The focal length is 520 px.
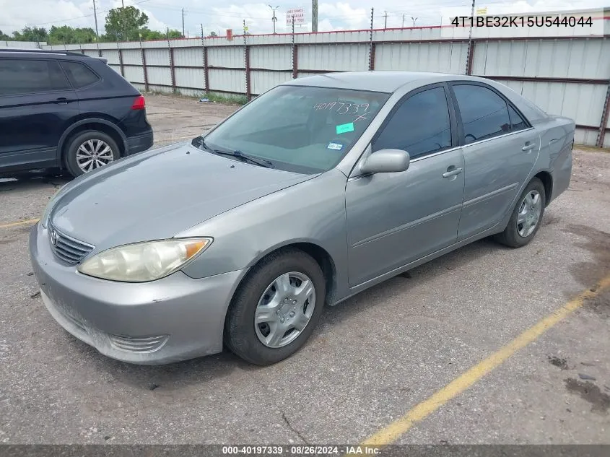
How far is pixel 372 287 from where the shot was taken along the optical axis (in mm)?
4086

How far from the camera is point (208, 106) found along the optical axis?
63.5ft

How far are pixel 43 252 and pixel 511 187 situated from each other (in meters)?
3.67

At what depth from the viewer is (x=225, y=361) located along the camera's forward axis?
10.1 feet

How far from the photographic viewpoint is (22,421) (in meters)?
2.56

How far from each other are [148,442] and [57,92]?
19.0ft

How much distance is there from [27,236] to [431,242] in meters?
3.92

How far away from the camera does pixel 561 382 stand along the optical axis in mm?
2938

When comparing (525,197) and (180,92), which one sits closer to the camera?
(525,197)

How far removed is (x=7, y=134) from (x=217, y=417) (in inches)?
213

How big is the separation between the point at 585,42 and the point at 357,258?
382 inches

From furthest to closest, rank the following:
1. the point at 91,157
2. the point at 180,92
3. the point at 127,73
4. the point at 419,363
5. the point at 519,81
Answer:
the point at 127,73 → the point at 180,92 → the point at 519,81 → the point at 91,157 → the point at 419,363

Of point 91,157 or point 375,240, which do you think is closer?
point 375,240

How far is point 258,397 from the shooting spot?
2773mm

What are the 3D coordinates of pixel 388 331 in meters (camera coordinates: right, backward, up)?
(0.56, -3.47, -0.69)

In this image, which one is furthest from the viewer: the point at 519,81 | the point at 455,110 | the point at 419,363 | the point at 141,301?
the point at 519,81

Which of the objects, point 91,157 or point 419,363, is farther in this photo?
point 91,157

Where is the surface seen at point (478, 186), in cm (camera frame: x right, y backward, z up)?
(138, -412, 33)

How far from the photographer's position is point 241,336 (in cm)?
280

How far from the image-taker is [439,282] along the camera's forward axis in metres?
4.21

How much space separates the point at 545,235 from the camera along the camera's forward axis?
5.38m

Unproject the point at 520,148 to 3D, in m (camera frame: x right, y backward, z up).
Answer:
(1.88, -4.52, 0.70)

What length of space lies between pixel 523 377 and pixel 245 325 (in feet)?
5.35
